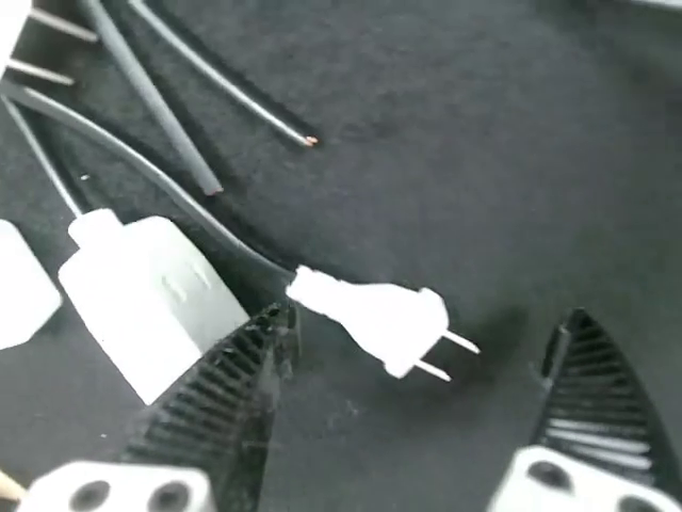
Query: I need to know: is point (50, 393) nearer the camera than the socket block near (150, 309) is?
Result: No.
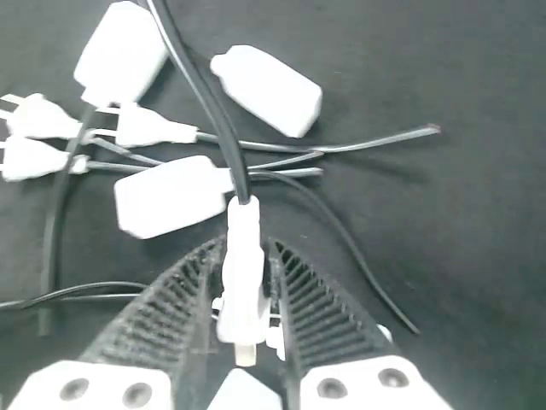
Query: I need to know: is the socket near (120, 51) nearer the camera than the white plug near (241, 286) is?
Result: No.
